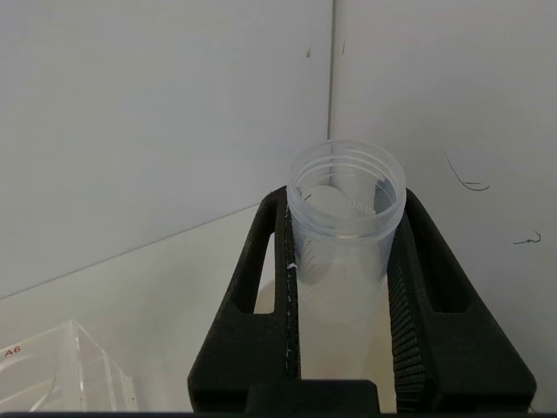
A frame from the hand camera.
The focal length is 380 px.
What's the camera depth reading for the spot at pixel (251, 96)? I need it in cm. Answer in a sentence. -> The z-distance from the camera to the spot at pixel (251, 96) is 26 centimeters.
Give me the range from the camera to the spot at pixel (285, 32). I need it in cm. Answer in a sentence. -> The depth of the spot at pixel (285, 32) is 24 centimeters.
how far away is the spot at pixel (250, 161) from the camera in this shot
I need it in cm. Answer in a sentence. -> From where the picture was taken, the spot at pixel (250, 161) is about 30 centimeters away.
